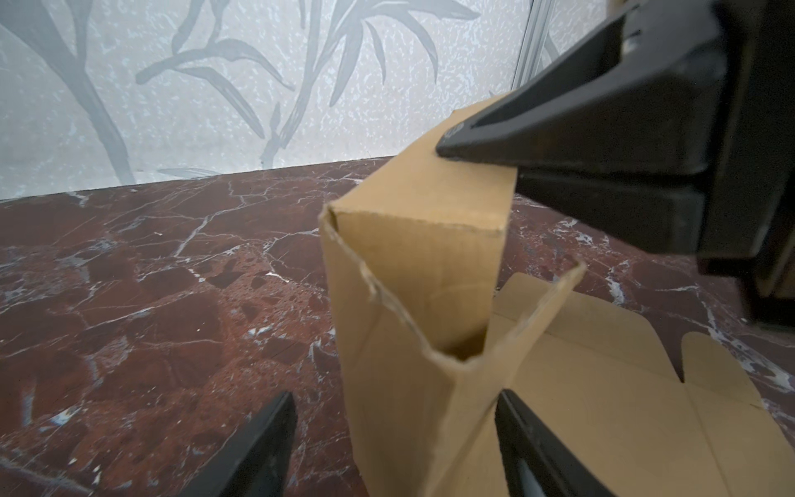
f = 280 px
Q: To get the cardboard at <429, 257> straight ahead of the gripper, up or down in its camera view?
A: Direction: up.
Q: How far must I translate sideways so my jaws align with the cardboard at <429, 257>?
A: From here, 0.009 meters to the right.
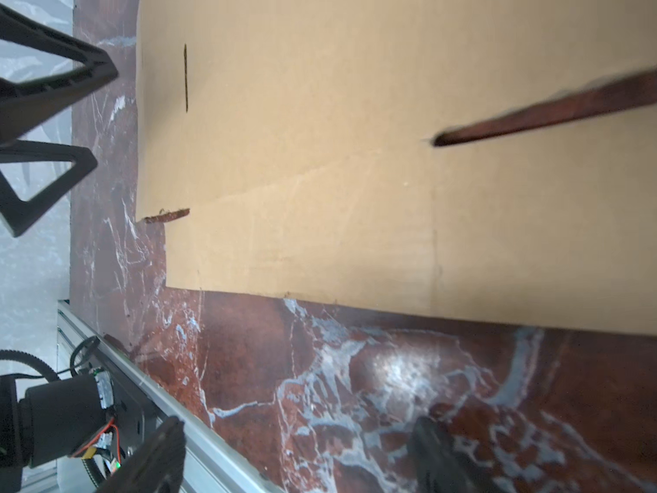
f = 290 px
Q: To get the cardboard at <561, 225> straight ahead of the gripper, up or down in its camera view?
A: Direction: up.
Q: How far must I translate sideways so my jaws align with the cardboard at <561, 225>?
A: From here, 0.065 meters to the right.
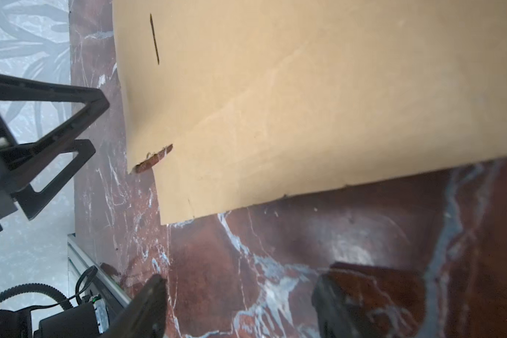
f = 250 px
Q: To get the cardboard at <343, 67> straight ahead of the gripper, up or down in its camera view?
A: Direction: up.
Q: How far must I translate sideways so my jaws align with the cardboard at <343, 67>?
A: From here, 0.036 meters to the right.
